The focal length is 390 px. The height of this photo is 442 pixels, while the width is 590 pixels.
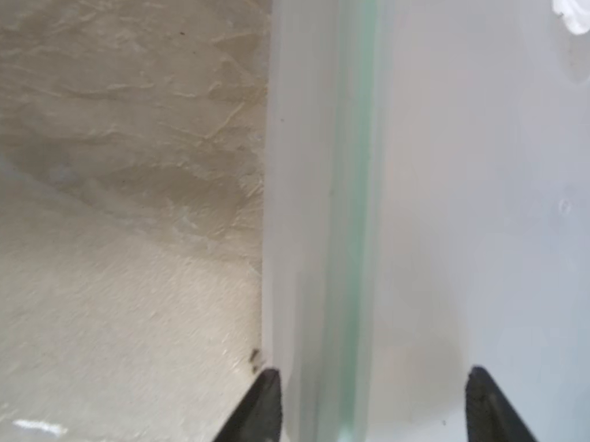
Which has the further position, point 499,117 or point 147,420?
point 147,420

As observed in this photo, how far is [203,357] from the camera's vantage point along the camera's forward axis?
0.14 metres

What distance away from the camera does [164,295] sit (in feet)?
0.43

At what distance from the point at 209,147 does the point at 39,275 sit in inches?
2.04

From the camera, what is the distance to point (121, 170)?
0.12m

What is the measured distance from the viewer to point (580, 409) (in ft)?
0.41

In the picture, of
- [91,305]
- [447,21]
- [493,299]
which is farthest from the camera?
[91,305]

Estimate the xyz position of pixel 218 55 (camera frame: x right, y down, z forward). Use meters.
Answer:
(-0.023, -0.049, 0.124)

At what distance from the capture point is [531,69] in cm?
9.1

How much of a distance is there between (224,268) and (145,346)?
2.9 centimetres

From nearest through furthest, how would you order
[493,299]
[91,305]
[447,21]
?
[447,21]
[493,299]
[91,305]

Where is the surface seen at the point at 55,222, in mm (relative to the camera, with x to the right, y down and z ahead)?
(-60, -1, 117)

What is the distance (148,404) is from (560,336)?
0.13m

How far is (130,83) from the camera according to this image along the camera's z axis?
116 millimetres

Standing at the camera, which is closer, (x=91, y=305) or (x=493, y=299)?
(x=493, y=299)

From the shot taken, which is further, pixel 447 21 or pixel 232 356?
pixel 232 356

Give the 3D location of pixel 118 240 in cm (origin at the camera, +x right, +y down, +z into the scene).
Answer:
(-4.8, 0.4, 12.4)

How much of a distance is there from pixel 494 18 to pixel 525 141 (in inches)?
1.30

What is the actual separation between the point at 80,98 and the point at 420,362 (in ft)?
0.36

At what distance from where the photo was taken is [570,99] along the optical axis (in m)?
0.10

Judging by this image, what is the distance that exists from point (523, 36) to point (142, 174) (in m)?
0.11

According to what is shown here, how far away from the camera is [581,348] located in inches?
4.80

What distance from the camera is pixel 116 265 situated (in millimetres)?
125
